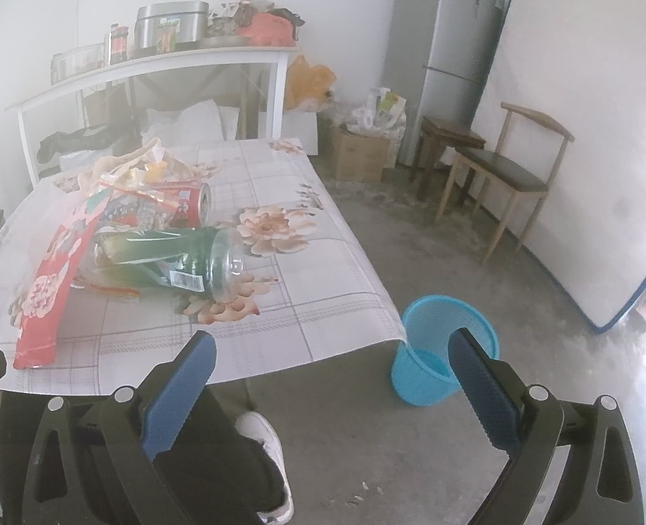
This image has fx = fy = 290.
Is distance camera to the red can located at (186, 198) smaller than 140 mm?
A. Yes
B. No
B
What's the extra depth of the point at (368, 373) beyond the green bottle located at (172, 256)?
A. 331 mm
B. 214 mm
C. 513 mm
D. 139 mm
C
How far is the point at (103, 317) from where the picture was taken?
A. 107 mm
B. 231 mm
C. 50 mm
B
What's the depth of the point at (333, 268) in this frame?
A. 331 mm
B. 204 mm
A
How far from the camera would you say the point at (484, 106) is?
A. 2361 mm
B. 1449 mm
B
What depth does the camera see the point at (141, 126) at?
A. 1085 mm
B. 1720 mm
A
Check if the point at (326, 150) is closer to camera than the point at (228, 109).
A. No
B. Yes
A
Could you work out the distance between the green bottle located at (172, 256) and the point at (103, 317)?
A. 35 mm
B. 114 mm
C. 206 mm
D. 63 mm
B
